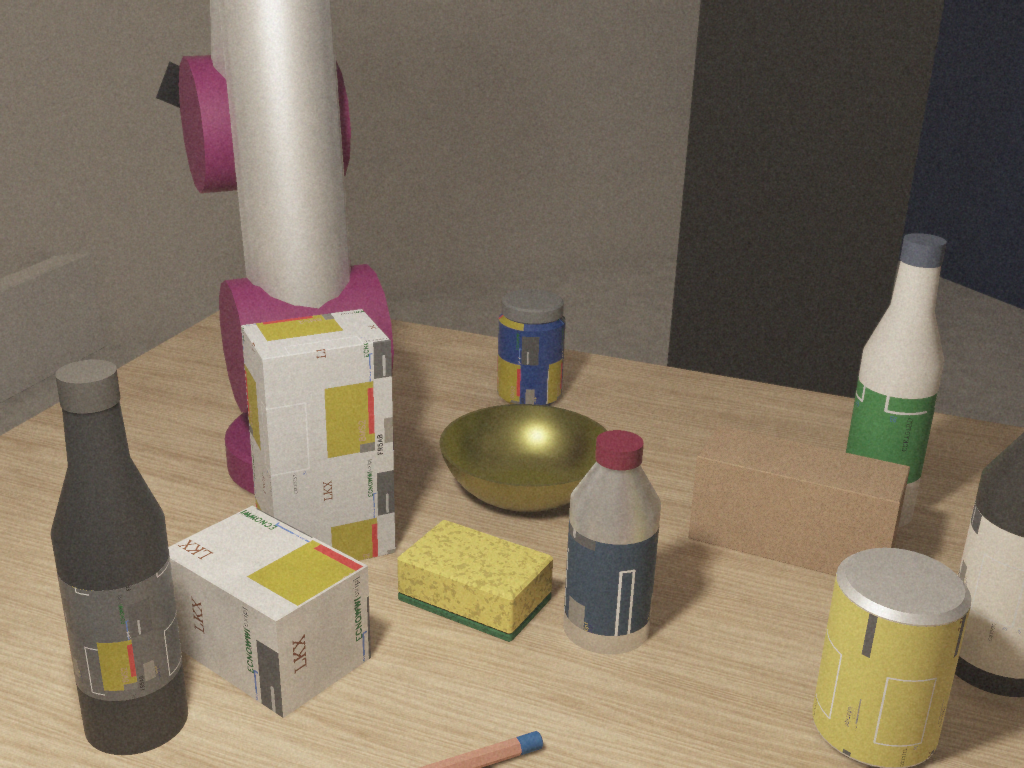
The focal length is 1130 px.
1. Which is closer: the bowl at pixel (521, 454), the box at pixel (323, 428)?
The box.
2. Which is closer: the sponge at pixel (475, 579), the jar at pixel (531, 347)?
The sponge.
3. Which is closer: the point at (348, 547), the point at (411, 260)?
The point at (348, 547).
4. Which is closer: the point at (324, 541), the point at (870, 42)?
The point at (324, 541).
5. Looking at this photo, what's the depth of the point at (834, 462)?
84.7 cm.
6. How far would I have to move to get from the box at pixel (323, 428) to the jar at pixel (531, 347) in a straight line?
31.2 cm.
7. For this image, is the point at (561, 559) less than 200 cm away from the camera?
Yes.
